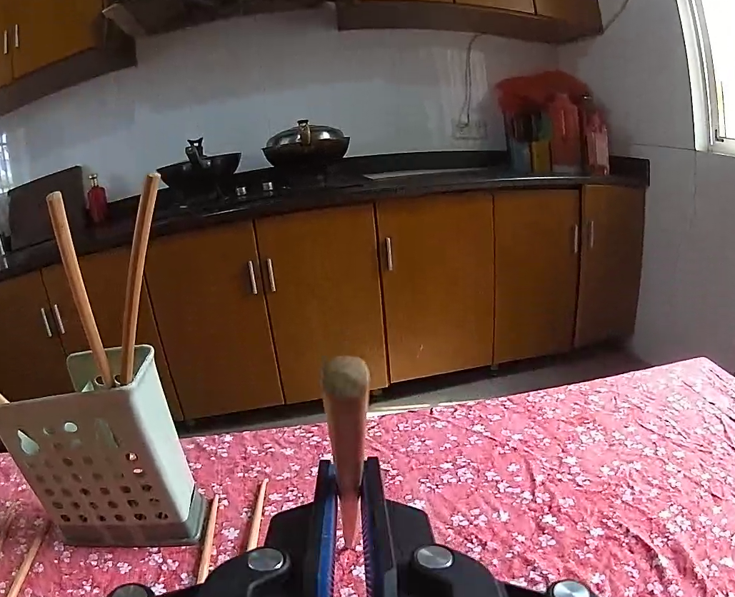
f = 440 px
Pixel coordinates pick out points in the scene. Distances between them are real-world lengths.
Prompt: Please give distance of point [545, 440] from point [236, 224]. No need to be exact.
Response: 1156 millimetres

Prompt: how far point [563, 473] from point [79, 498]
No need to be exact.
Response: 388 millimetres

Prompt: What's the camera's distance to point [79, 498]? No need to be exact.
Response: 248 millimetres

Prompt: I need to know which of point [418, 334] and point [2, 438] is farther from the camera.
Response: point [418, 334]

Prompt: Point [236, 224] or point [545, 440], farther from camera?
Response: point [236, 224]

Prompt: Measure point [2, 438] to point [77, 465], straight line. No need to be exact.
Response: 64 millimetres

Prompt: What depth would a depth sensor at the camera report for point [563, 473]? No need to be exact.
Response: 325 millimetres

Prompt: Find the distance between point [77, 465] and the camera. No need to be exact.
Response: 238 millimetres

